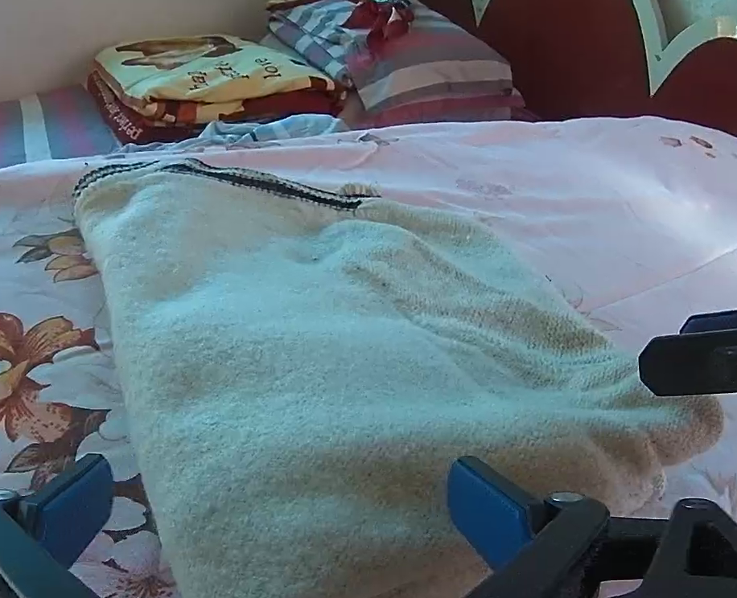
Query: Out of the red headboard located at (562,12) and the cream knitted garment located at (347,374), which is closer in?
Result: Measured from the camera, the closer of the red headboard located at (562,12) and the cream knitted garment located at (347,374) is the cream knitted garment.
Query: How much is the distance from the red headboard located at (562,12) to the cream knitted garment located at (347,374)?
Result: The estimated distance from the cream knitted garment located at (347,374) to the red headboard located at (562,12) is 1.593 meters.
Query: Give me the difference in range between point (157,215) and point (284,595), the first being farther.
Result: From the viewpoint, point (157,215) is farther than point (284,595) by approximately 0.145 meters.
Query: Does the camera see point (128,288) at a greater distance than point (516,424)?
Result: Yes
